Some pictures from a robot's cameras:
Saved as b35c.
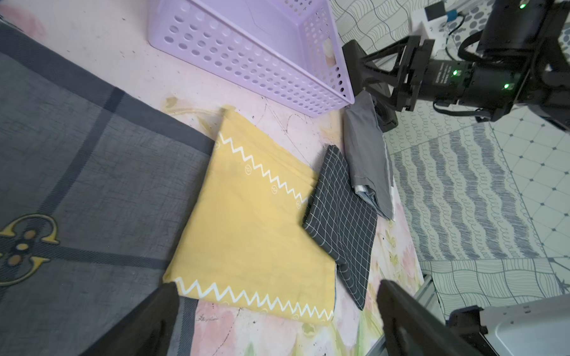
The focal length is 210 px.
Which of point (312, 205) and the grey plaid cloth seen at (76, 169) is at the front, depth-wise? grey plaid cloth seen at (76, 169)
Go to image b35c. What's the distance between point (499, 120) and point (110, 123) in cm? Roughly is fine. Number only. 84
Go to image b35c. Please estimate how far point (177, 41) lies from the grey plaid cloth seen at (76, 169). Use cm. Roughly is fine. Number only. 16
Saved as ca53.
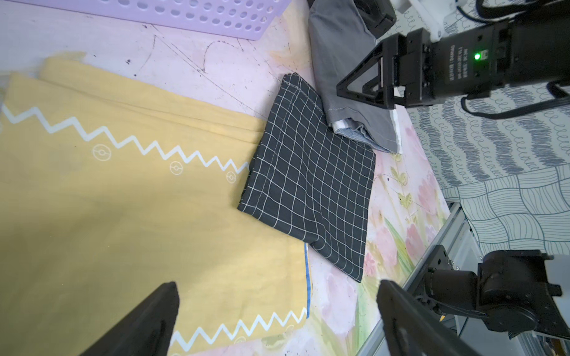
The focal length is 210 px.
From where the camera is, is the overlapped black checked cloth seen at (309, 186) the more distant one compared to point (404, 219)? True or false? False.
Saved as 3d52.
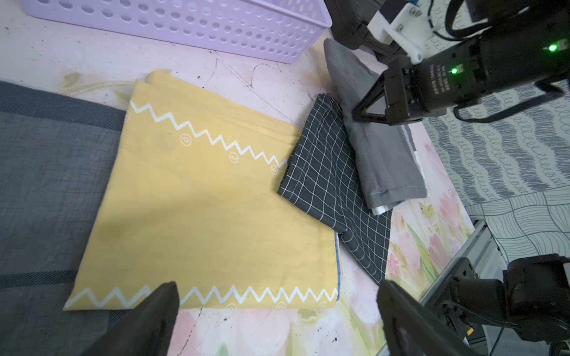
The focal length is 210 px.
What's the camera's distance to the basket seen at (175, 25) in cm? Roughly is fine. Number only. 23
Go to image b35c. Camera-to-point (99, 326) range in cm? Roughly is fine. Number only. 15
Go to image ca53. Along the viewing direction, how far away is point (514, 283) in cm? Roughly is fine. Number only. 28
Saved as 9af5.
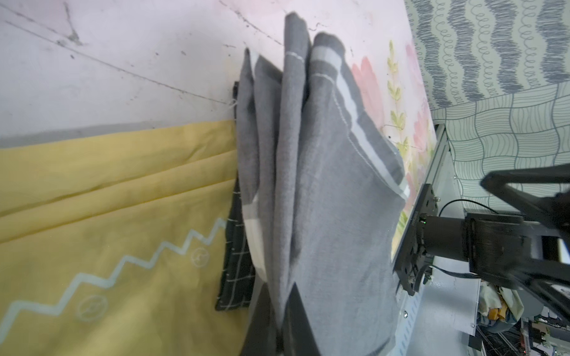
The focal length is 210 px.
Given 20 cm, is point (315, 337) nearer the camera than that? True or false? True.
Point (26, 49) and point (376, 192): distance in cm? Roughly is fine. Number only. 24
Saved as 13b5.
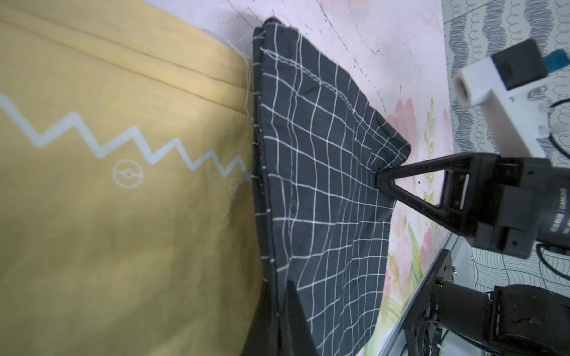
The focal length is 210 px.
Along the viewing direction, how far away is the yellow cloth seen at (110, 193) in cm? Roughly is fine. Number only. 8
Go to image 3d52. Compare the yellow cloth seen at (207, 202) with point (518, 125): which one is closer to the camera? yellow cloth seen at (207, 202)
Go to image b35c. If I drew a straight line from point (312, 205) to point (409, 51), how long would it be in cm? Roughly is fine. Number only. 26
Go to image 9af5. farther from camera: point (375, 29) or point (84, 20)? point (375, 29)
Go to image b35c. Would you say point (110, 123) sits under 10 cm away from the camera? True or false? False.
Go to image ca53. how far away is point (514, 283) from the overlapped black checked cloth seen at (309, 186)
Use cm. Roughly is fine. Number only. 28
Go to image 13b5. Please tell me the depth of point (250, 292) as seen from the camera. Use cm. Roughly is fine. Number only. 12
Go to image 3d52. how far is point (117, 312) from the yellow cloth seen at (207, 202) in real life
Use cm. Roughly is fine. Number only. 10
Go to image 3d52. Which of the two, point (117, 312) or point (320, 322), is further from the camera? point (320, 322)
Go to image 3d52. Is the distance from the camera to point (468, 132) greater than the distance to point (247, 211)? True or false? True.
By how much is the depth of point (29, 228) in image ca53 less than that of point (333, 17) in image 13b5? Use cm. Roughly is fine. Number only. 7
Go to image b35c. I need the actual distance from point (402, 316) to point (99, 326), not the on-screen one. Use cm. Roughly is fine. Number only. 19
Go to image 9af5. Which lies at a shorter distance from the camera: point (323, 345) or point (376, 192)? point (323, 345)
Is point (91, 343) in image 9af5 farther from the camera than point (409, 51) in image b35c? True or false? False.
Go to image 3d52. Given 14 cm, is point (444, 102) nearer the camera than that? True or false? False.
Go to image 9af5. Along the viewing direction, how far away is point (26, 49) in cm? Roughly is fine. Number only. 9
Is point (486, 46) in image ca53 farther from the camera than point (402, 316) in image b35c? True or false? True.
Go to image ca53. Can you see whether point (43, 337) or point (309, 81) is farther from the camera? point (309, 81)
